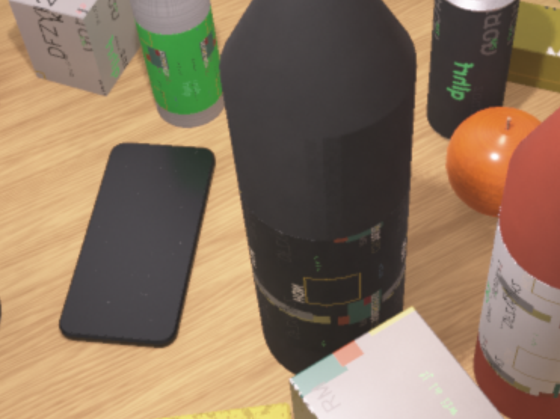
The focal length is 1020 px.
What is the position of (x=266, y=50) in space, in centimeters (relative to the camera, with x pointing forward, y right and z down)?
(41.6, -0.6, -6.5)

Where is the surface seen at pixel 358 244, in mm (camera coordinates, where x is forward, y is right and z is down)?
(495, 38, 17)

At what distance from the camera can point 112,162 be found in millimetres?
714

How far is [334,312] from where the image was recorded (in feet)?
1.783

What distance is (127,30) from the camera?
2.502ft

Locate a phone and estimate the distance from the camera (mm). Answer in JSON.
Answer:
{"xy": [139, 246], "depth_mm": 671}

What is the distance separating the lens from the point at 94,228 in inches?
26.85

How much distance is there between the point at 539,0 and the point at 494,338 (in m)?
0.351

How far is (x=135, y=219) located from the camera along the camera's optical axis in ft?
2.245

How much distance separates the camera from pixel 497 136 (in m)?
0.631

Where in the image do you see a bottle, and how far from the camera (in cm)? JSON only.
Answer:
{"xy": [320, 139], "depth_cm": 42.6}

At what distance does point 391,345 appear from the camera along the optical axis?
0.446 metres

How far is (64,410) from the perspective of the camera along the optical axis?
2.019 ft
